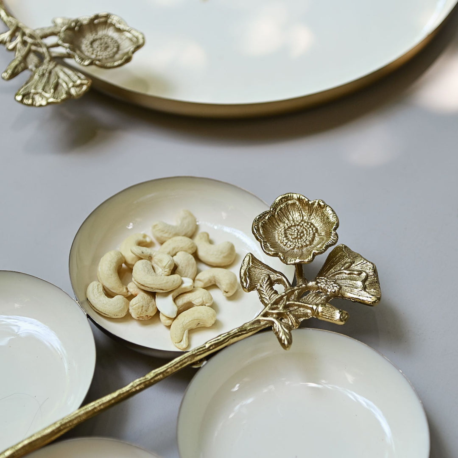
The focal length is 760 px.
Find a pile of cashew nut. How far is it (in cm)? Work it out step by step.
Pixel: (166, 278)
Opposite edges: (86, 293), (233, 261)
Size in pixels = √((233 − 86)² + (293 − 261)²) = 150 px
Real size ≈ 8.3 cm
Depth = focal length × real size ÷ size in pixels = 760 × 8.3 ÷ 150 = 42.1 cm
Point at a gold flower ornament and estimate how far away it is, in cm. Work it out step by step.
Pixel: (300, 247)
Opposite edges: (275, 199), (330, 322)
Size in pixels = √((330 − 275)² + (322 − 199)²) = 135 px
Real size ≈ 7.2 cm
Depth = focal length × real size ÷ size in pixels = 760 × 7.2 ÷ 135 = 40.5 cm
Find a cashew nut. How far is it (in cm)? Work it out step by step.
Pixel: (188, 303)
Opposite edges: (160, 319), (208, 291)
Size in pixels = √((208 − 160)² + (319 − 291)²) = 56 px
Real size ≈ 3.0 cm
Depth = focal length × real size ÷ size in pixels = 760 × 3.0 ÷ 56 = 40.7 cm
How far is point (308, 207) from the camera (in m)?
0.42
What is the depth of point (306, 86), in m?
0.52
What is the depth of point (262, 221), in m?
0.42
